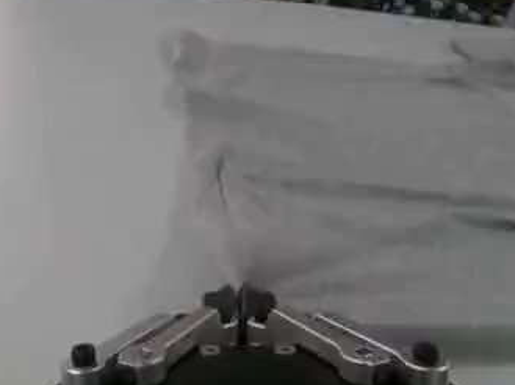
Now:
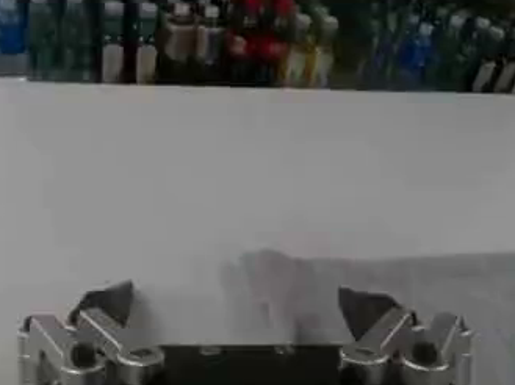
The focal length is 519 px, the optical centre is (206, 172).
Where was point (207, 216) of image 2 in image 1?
[154, 35]
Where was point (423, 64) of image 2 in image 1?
hidden
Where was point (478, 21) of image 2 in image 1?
[457, 6]
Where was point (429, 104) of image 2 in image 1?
[329, 11]
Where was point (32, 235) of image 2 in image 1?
[55, 30]
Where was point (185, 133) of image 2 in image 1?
[153, 5]
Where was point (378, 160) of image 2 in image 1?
[273, 28]
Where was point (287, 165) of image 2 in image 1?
[212, 24]
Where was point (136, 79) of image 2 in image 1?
hidden
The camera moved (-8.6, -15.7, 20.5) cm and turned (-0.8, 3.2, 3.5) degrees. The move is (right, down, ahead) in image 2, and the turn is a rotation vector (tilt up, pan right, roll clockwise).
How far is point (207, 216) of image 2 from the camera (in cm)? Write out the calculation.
In image 1: (154, 35)
Lens distortion: small
With the camera's turn undone = (154, 35) rotated by (0.8, -3.2, -3.5) degrees = (116, 31)
Disparity in y = 31 − 216 = -185 px
Pixels from centre = 31 − 172 = -141 px
Depth = (focal length × move down − pixels from centre × move ahead) ÷ disparity = (519 × (-15.7) − (-141) × 20.5) ÷ (-185) = (-8148.3 − (-2890.5)) ÷ (-185) = -5257.8 ÷ (-185) = 28.4 cm
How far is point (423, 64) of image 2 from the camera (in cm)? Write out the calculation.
In image 1: hidden, so can't triangulate
Depth by eye ≈ 130.1 cm
